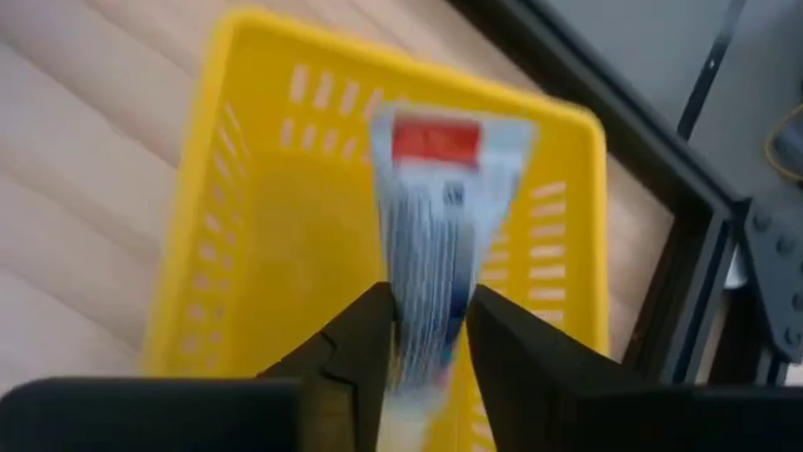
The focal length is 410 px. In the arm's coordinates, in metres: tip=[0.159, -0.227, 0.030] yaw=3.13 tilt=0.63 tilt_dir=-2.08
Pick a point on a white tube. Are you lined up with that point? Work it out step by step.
White tube: at (430, 239)
Going straight down, the gripper lands at: (437, 296)
Offset right in the picture ≈ -0.010 m
Offset up in the picture ≈ 0.012 m
Picture right, in the arm's axes = (cos(yaw), sin(yaw)) = (cos(3.13), sin(3.13)) = (-1.000, 0.012)
Picture up, in the arm's axes = (-sin(yaw), cos(yaw)) = (-0.012, -1.000)
Move = offset right * picture right + offset up * picture up = -0.010 * (-1.000, 0.012) + 0.012 * (-0.012, -1.000) = (0.010, -0.012) m
Goal = tip + move = (0.159, -0.227) + (0.010, -0.012) = (0.169, -0.239) m
Length of the move = sqrt(0.010^2 + (-0.012)^2) = 0.016 m
Lined up (within 0.02 m)? 0.016 < 0.02, so yes
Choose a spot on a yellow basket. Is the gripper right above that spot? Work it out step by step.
Yellow basket: at (251, 251)
Going straight down, the gripper lands at: (437, 296)
Offset right in the picture ≈ -0.048 m
Offset up in the picture ≈ 0.014 m
Picture right, in the arm's axes = (cos(yaw), sin(yaw)) = (cos(3.13), sin(3.13)) = (-1.000, 0.012)
Picture up, in the arm's axes = (-sin(yaw), cos(yaw)) = (-0.012, -1.000)
Move = offset right * picture right + offset up * picture up = -0.048 * (-1.000, 0.012) + 0.014 * (-0.012, -1.000) = (0.048, -0.015) m
Goal = tip + move = (0.159, -0.227) + (0.048, -0.015) = (0.207, -0.242) m
Length of the move = sqrt(0.048^2 + (-0.015)^2) = 0.050 m
Lined up (within 0.02 m)? 0.050 >= 0.02, so no
